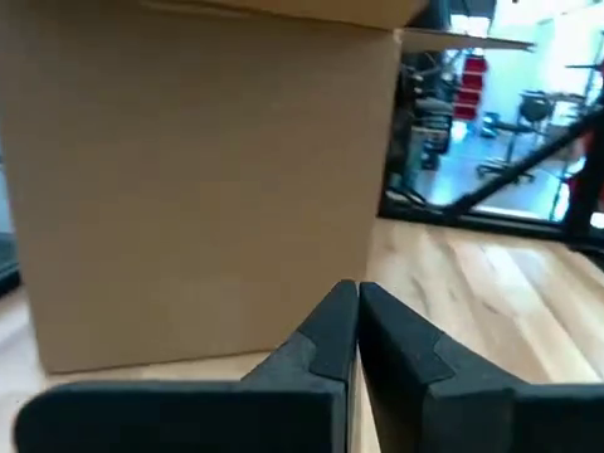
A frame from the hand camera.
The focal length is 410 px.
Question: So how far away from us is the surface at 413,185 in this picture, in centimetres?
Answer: around 73.6 centimetres

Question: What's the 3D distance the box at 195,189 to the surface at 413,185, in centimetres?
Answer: around 54.0 centimetres

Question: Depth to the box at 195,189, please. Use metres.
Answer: around 0.274 metres

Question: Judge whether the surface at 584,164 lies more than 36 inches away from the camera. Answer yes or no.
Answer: no

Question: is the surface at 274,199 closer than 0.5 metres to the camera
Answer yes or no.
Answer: yes

